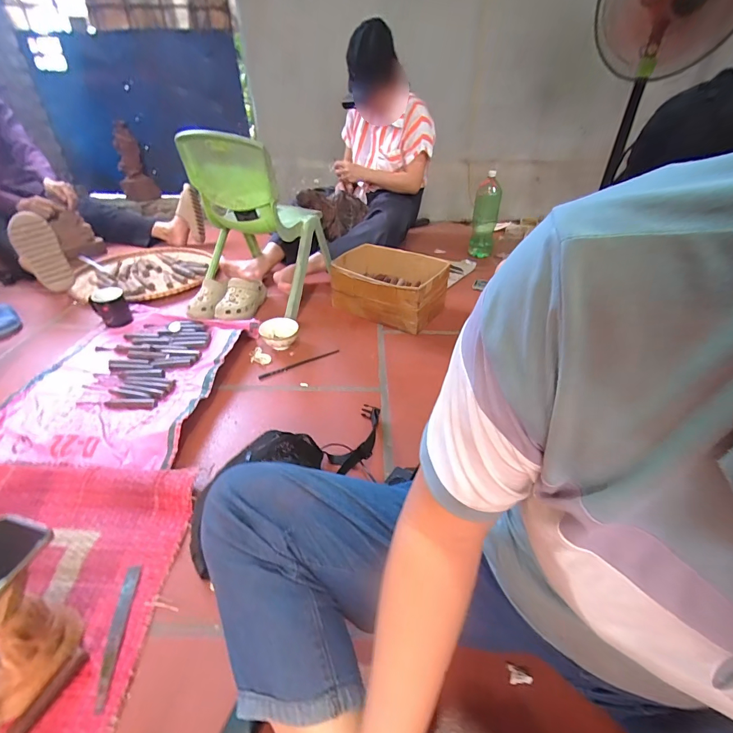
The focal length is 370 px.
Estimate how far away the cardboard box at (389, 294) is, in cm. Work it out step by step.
Edge pixels: (329, 273), (445, 300)
Actual size ≈ 39.1 cm
Size in the image = √((445 - 329)² + (300 - 273)²) = 119 px
Depth = focal length · actual size / size in the image = 370 · 39.1 / 119 = 121.6 cm
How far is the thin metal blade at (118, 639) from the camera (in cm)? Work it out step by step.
Edge pixels: (135, 566), (94, 713)
Actual size ≈ 20.8 cm
Size in the image = √((135 - 94)² + (713 - 566)²) = 153 px
Depth = focal length · actual size / size in the image = 370 · 20.8 / 153 = 50.3 cm
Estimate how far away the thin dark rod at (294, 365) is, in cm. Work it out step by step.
Edge pixels: (258, 378), (339, 349)
Actual size ≈ 23.2 cm
Size in the image = √((339 - 258)² + (378 - 349)²) = 86 px
Depth = focal length · actual size / size in the image = 370 · 23.2 / 86 = 99.8 cm
